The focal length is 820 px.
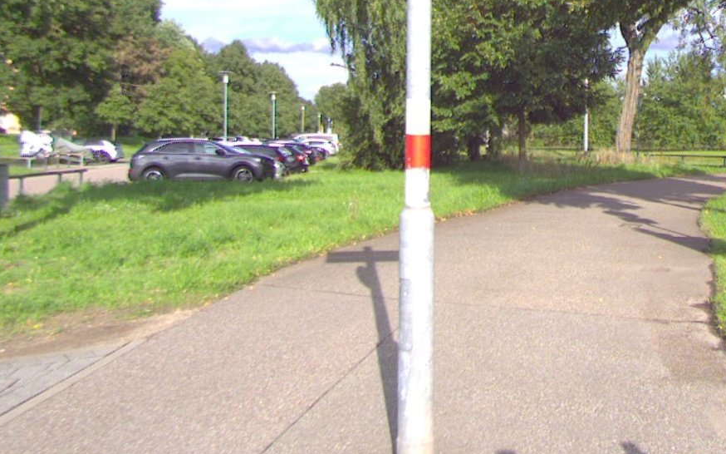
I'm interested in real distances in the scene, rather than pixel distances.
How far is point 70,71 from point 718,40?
204 feet

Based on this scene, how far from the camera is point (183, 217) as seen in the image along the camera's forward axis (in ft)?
42.6

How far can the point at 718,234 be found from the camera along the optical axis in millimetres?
11171

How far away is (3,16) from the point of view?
70777mm

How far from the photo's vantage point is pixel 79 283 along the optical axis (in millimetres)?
8134

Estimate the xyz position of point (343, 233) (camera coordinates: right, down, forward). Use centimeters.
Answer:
(-23, 8, 1132)

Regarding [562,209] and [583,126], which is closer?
[562,209]

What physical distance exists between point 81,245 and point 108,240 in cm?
123

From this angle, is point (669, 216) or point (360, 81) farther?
point (360, 81)

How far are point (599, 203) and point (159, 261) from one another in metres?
9.82

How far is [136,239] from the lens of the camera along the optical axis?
10.3m

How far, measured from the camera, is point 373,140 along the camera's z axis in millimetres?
32433

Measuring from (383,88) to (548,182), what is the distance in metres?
15.0

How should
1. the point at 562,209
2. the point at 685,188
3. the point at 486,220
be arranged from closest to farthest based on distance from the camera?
1. the point at 486,220
2. the point at 562,209
3. the point at 685,188

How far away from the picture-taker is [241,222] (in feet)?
39.7

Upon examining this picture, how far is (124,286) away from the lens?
325 inches

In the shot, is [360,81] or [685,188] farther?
[360,81]

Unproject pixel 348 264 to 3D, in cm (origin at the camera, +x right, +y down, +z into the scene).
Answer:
(-13, 39, 938)

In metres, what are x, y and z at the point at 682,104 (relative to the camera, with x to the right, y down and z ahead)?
(29.90, -10.86, 73.34)

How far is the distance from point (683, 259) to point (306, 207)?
21.9 feet

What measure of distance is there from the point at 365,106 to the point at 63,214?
56.7ft

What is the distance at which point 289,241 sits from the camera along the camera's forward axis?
35.0 feet

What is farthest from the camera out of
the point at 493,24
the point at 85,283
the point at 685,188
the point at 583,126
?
the point at 583,126
